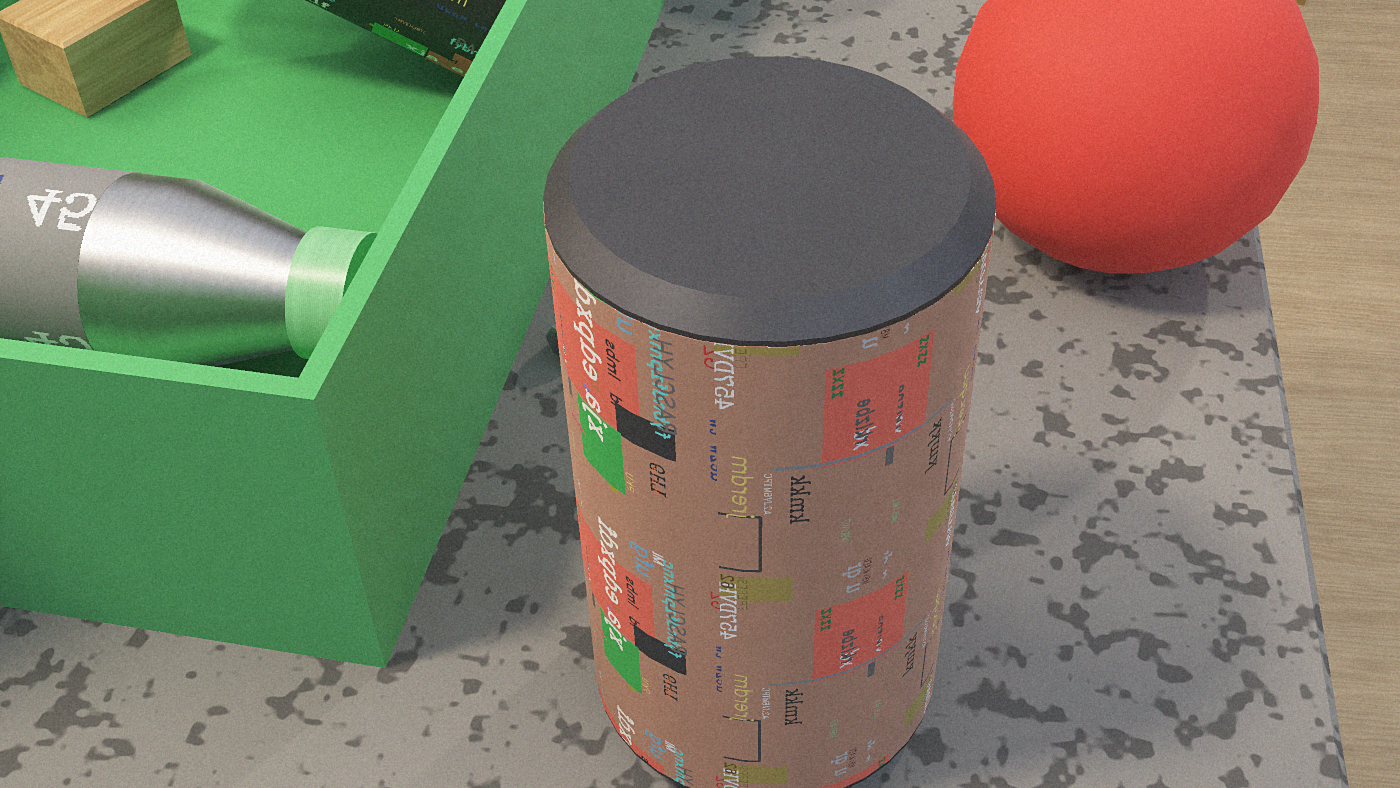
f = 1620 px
closer to camera: the bottle @ x=161, y=267 or pixel x=732, y=186? Pixel x=732, y=186
Which has the lower depth value, pixel x=246, y=141 or the can @ x=767, y=408? The can @ x=767, y=408
Pixel x=389, y=186 vs pixel x=266, y=763, which is nearer the lens? Pixel x=266, y=763
